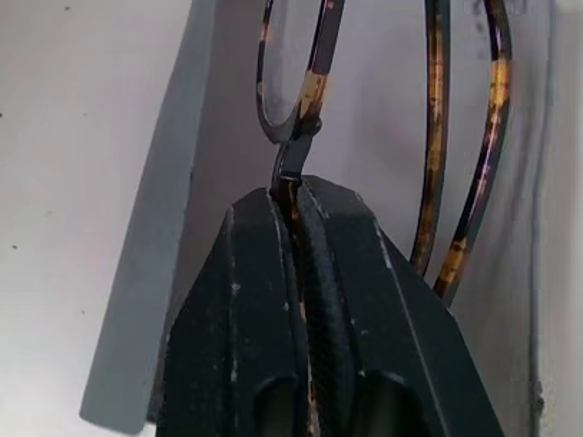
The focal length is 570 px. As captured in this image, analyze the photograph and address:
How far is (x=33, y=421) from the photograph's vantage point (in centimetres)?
15.3

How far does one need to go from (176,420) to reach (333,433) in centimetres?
2.0

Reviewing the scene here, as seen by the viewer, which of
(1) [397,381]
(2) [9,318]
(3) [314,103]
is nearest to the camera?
(1) [397,381]

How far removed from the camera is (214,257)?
0.242ft

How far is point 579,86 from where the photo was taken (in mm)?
185

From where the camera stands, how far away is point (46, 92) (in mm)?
181

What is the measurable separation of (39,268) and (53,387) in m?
0.035

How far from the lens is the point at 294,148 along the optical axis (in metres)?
0.092

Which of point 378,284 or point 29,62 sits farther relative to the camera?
point 29,62

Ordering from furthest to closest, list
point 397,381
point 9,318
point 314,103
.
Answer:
point 9,318 → point 314,103 → point 397,381

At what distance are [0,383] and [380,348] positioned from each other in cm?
13.4

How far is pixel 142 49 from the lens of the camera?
0.611ft

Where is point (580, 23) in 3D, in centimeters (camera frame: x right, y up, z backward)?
(9.4, 6.4, -19.1)

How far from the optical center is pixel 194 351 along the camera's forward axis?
0.063 m

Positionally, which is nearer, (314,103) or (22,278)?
(314,103)

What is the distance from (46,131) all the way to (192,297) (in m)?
0.133

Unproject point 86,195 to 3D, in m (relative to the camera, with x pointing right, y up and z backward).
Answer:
(-0.064, 0.007, -0.171)

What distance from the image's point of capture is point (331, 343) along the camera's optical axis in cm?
6.7

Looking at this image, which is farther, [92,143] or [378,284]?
[92,143]

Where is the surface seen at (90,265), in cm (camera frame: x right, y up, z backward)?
(-6.0, -1.4, -16.5)

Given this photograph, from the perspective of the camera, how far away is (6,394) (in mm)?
154

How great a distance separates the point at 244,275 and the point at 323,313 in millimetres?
11

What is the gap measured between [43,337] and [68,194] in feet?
0.144
